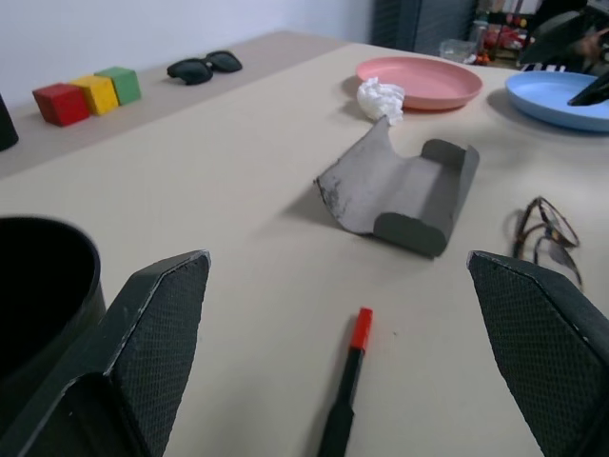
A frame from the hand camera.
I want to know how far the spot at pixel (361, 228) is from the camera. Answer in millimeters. Maybe 306 mm.
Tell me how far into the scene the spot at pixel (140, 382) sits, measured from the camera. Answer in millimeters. Somewhere near 63 mm.
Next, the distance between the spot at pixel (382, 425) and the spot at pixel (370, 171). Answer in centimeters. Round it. Roughly 24 cm in a straight line.
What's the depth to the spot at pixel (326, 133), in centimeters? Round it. The spot at pixel (326, 133) sits about 46 cm away.
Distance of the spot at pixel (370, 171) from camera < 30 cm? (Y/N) N.
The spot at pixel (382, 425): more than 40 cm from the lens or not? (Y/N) N.
